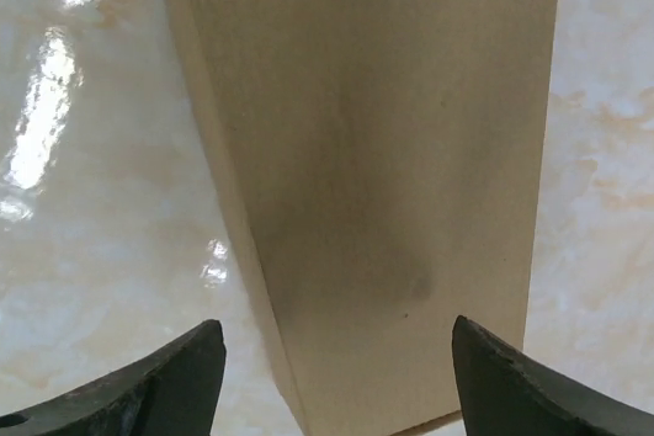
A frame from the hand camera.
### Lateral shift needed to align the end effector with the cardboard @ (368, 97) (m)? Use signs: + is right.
+0.008

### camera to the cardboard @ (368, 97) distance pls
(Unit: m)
0.123

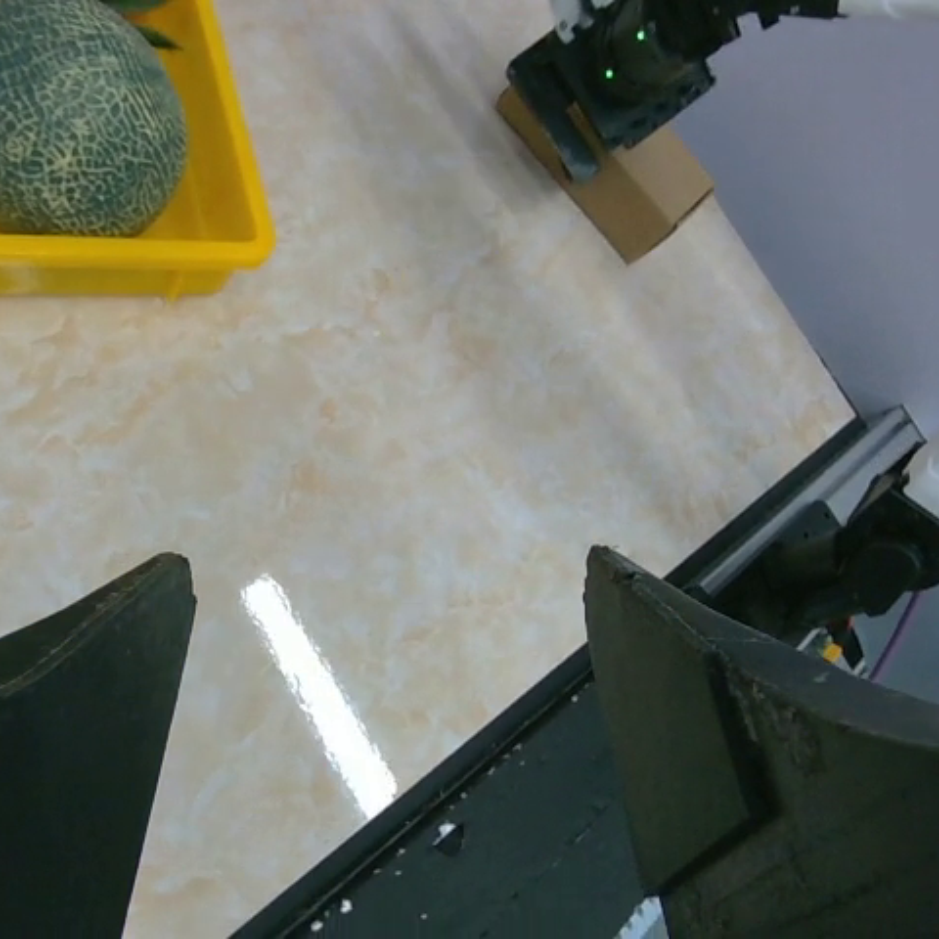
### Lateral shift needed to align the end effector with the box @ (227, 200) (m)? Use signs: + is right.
-0.092

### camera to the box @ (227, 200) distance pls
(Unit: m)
0.441

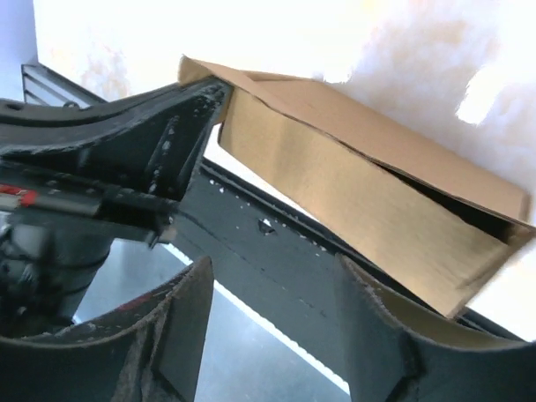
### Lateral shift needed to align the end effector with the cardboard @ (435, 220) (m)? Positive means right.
+0.076

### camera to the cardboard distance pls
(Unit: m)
0.162

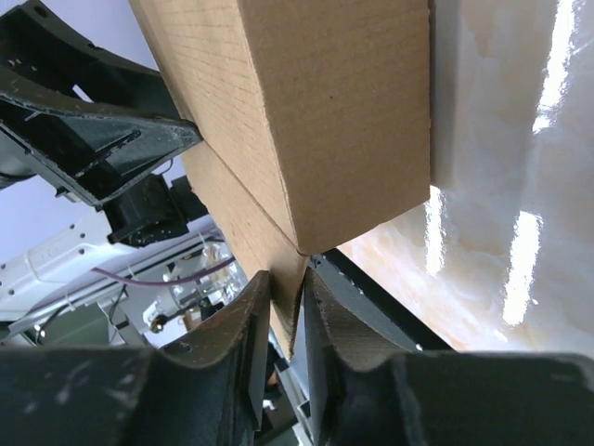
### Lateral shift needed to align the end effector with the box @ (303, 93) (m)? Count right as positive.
+0.006

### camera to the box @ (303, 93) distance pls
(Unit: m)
0.093

